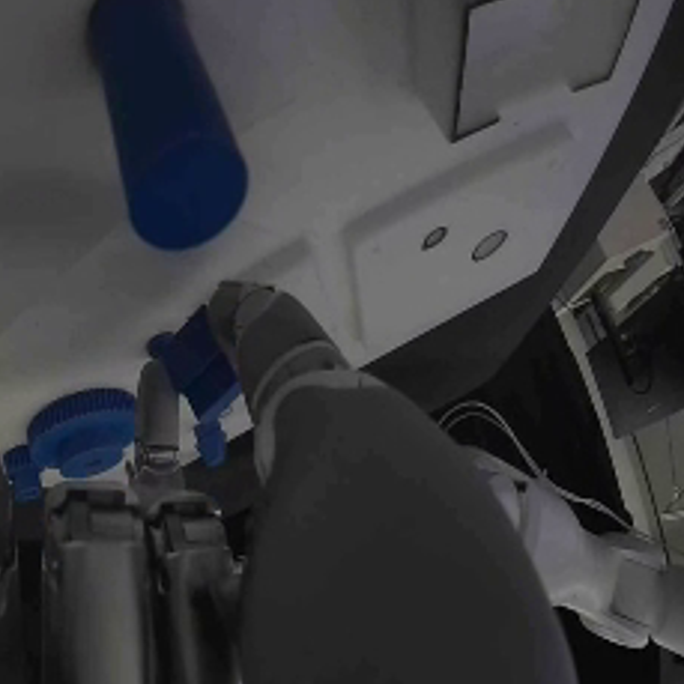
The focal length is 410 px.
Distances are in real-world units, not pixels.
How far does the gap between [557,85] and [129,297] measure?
155 millimetres

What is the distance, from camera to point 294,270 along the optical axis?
159 mm

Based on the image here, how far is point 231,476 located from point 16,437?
0.971 ft

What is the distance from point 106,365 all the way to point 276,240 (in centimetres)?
8.5

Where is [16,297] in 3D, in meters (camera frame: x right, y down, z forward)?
(-0.085, -0.014, 0.084)

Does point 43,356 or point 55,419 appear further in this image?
point 55,419

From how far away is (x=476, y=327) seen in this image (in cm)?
38.9

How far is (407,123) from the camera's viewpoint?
0.14 m

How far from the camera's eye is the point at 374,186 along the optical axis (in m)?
0.15

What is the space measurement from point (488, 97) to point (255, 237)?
85 millimetres

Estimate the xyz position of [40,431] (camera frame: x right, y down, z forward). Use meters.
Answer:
(-0.136, 0.028, 0.145)

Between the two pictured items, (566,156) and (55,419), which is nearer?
(55,419)

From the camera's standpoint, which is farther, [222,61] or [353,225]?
[353,225]

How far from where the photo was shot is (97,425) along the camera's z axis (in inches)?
6.37

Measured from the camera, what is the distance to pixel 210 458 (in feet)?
0.83

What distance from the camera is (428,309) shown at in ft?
0.89

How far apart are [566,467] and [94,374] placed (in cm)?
161.0

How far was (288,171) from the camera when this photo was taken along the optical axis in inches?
5.00

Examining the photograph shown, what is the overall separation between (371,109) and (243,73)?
0.165ft

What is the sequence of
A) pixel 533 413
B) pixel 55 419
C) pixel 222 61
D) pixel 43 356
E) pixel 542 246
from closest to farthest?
pixel 222 61 → pixel 43 356 → pixel 55 419 → pixel 542 246 → pixel 533 413

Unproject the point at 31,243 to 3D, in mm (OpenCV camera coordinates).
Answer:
(-72, -23, 77)

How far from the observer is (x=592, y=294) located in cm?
157.0

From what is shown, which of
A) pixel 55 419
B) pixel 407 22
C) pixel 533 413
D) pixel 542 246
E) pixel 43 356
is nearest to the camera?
pixel 407 22
